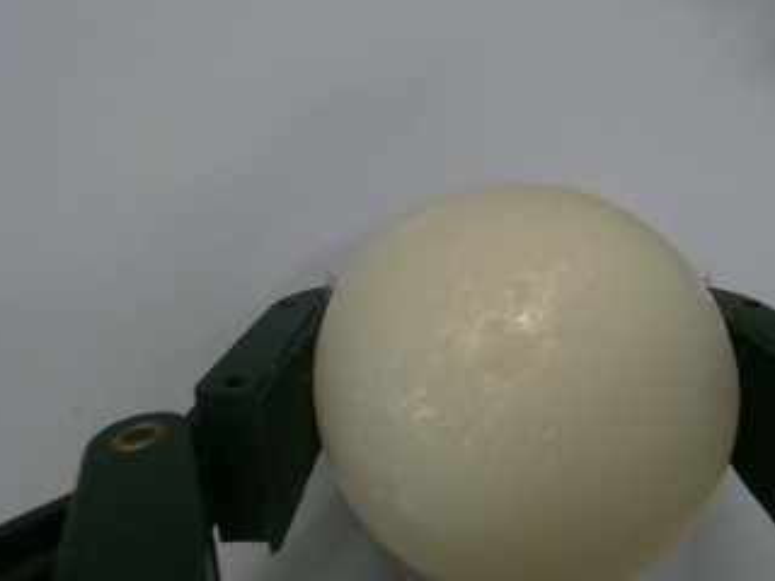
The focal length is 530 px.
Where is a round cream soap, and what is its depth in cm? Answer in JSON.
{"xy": [524, 381], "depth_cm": 6.8}
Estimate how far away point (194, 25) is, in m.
0.158
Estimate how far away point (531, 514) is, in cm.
6.5
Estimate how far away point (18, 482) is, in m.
0.105
